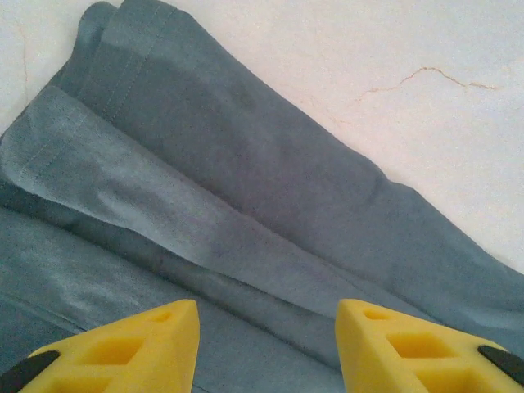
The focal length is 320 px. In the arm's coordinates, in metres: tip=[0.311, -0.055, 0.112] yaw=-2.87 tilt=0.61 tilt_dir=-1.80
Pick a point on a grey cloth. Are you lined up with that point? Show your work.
Grey cloth: pixel (162, 180)
Spot straight below the gripper: (215, 270)
Gap right in the image: about -0.028 m
Gap up in the image: about 0.050 m
Image right, in the arm's axes = (cos(yaw), sin(yaw)) = (cos(-2.87), sin(-2.87)) = (-0.963, -0.268)
Image up, in the arm's axes = (-sin(yaw), cos(yaw)) = (0.268, -0.963)
Move = gap right * image right + gap up * image up = -0.028 * (-0.963, -0.268) + 0.050 * (0.268, -0.963) = (0.040, -0.041) m
Goal = tip + move = (0.311, -0.055) + (0.040, -0.041) = (0.351, -0.096) m
Distance to move = sqrt(0.040^2 + (-0.041)^2) = 0.057 m
Lined up (within 0.02 m)? 0.057 >= 0.02, so no
